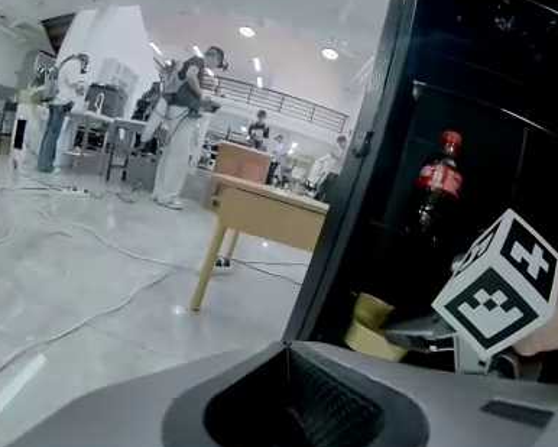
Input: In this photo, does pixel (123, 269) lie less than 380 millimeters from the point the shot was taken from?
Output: No.
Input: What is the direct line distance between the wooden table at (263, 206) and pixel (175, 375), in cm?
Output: 54.3
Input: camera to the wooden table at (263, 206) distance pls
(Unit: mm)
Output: 601
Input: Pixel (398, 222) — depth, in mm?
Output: 285
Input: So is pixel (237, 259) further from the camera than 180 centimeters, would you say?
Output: No.
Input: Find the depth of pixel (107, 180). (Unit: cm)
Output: 229.0
